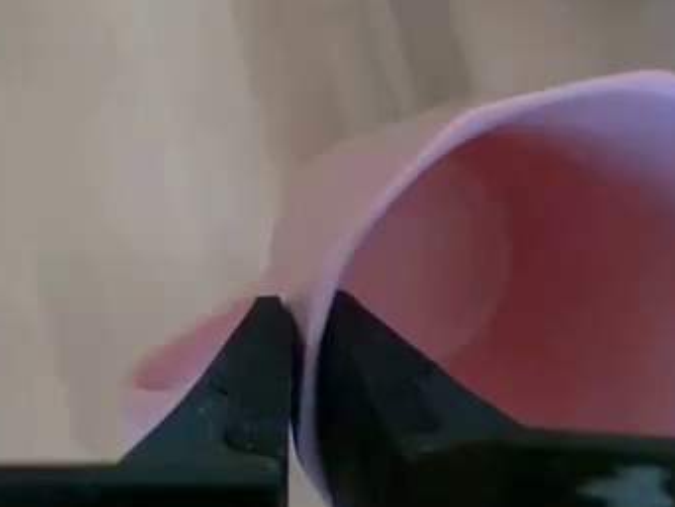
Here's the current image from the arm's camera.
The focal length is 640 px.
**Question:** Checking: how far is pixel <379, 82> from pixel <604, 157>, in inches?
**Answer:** roughly 9.6 in

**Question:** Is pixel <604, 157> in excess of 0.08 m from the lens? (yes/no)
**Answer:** Yes

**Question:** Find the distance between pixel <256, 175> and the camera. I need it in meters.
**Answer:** Roughly 0.351 m.

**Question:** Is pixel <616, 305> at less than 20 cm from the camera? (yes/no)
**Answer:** Yes

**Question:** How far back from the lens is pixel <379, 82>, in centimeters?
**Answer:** Maybe 37.8 cm.

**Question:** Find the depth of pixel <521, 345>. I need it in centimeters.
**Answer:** Somewhere near 17.7 cm.

